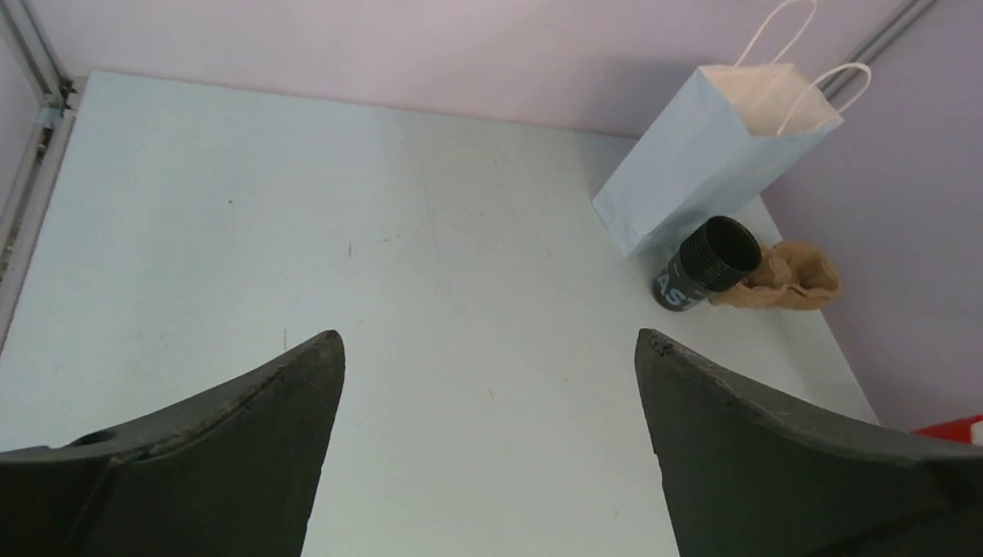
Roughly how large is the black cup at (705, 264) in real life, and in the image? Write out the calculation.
Actual span ≈ 15.5 cm
Edge pixels: (656, 300), (749, 232)
Span in pixels = √((749 - 656)² + (300 - 232)²) = 115 px
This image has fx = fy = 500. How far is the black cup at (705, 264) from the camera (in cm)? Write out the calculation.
Depth = focal length × actual span / span in pixels = 500 × 15.5 / 115 = 67.4 cm
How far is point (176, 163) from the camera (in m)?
0.615
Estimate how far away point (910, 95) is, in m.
0.790
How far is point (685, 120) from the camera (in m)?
0.623
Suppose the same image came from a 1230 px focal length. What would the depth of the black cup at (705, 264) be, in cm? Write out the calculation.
Depth = focal length × actual span / span in pixels = 1230 × 15.5 / 115 = 165.8 cm
